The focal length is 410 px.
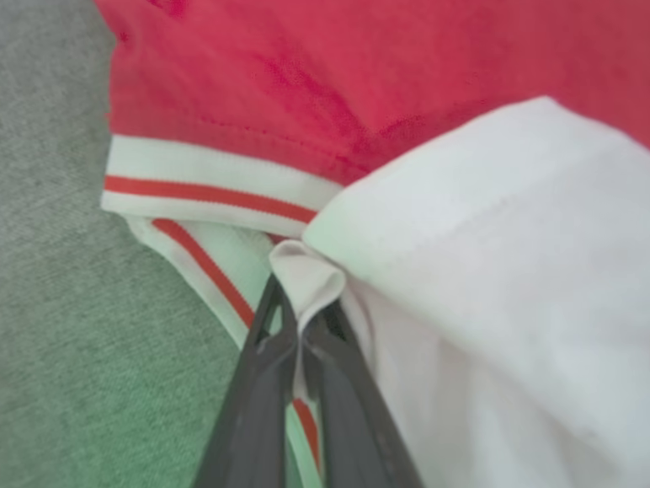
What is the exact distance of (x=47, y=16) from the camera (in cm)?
10.6

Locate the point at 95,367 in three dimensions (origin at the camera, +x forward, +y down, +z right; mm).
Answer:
(104, 32, -59)

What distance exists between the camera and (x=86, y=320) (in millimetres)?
105

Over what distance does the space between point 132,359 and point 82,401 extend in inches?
0.68

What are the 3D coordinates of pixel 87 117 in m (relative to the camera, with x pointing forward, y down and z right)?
(0.105, -0.034, -0.065)

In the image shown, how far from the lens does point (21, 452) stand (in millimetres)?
104

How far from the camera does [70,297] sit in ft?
0.34

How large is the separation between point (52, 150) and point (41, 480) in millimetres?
87

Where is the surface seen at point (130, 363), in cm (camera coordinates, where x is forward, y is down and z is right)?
(10.5, 3.1, -5.0)

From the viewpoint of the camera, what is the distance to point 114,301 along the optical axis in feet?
0.34

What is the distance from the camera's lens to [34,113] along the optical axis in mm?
105

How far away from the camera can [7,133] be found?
0.10 m

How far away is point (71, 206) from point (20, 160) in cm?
2.0

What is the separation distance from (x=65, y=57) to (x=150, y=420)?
0.10 m

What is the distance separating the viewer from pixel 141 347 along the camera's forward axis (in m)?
0.10

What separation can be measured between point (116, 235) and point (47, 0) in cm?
7.2

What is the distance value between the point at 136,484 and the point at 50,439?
25 millimetres

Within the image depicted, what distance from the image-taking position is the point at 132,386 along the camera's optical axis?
10.5 centimetres
